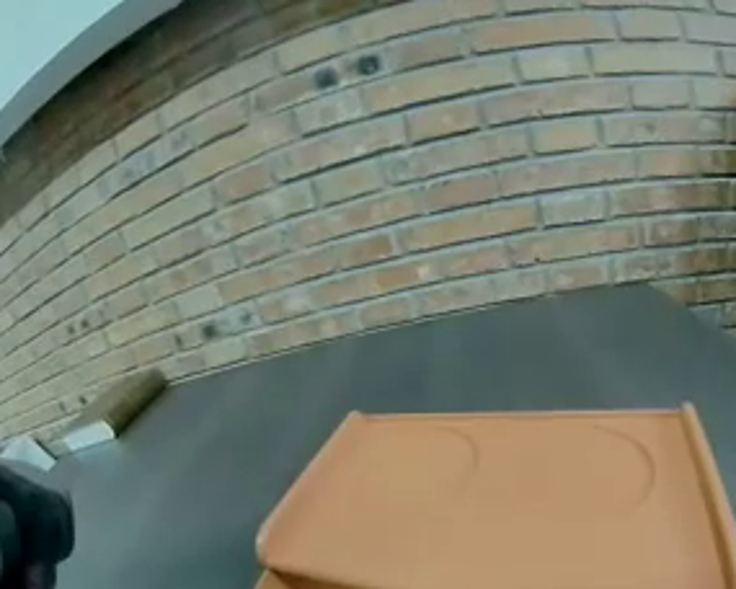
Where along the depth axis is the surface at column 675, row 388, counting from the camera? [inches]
12.2 in
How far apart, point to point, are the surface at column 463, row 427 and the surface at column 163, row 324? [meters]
0.777 m
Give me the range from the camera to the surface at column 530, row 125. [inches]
23.7 in
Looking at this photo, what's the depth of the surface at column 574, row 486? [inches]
6.3 in
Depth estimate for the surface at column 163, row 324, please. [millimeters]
829 mm
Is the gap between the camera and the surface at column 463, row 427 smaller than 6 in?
Nope
